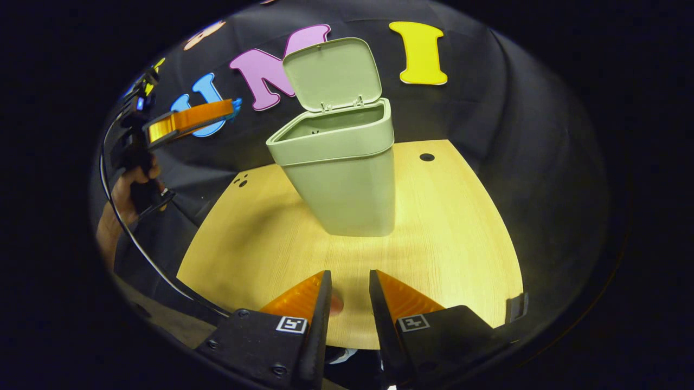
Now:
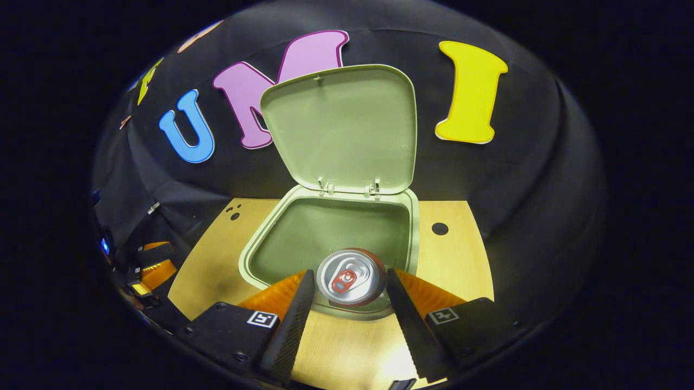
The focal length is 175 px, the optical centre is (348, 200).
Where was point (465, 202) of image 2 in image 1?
[447, 141]
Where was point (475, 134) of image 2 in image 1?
[432, 78]
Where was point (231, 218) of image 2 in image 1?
[239, 186]
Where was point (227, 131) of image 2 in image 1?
[240, 101]
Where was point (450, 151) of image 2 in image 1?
[416, 92]
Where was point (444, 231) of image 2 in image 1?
[431, 158]
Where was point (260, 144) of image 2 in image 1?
[269, 105]
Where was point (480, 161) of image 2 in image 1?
[445, 99]
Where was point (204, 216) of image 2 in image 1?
[211, 195]
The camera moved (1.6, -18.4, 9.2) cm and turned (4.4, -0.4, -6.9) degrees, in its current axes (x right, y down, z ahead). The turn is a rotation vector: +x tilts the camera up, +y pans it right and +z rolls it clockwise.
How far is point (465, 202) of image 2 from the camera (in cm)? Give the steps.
Match in image 1: (447, 141)
Lens distortion: too large to triangulate
Estimated depth ≈ 50.9 cm
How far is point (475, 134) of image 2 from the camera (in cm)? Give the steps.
Match in image 1: (432, 78)
Lens distortion: too large to triangulate
Estimated depth ≈ 29.3 cm
